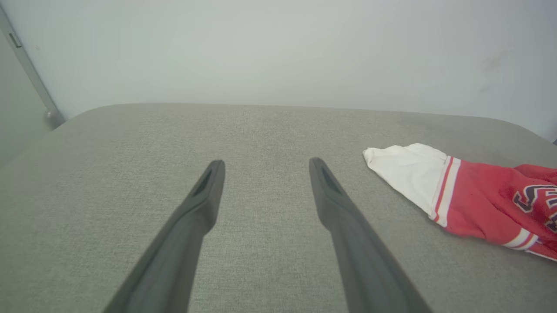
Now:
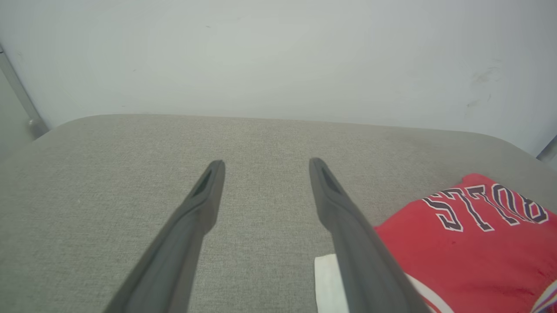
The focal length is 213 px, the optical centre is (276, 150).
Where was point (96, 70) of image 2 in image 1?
[110, 61]
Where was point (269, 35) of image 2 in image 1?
[278, 23]
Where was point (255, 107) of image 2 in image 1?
[265, 96]
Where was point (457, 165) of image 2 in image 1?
[469, 147]
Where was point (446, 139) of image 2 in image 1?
[458, 123]
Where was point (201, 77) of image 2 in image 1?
[211, 66]
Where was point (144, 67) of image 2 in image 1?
[156, 58]
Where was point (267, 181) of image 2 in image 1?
[281, 161]
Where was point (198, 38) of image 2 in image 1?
[209, 27]
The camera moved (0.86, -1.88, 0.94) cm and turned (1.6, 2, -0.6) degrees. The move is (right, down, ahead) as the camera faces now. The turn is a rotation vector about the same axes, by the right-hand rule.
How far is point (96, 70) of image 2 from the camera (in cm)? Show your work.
In image 1: (110, 61)
Lens distortion: too large to triangulate
Estimated depth: about 56.8 cm
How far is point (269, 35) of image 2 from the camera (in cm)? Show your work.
In image 1: (278, 23)
Lens distortion: small
Corrected for the turn = (278, 23) rotated by (-1.6, -2, 0.6) degrees = (272, 31)
Disparity in y = 31 - 35 = -4 px, too small to triangulate
Estimated depth: about 54.3 cm
